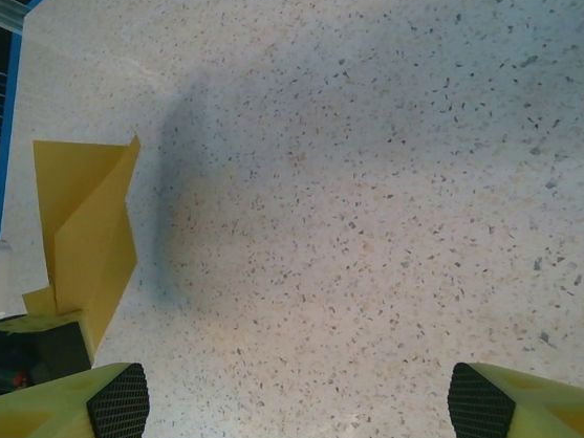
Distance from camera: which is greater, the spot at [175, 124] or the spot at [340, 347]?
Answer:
spot at [175, 124]
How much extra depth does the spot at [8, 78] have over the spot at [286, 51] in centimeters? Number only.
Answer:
38.9
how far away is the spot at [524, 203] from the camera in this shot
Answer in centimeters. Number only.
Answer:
19.0
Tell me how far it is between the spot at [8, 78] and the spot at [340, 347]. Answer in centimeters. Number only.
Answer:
73.8
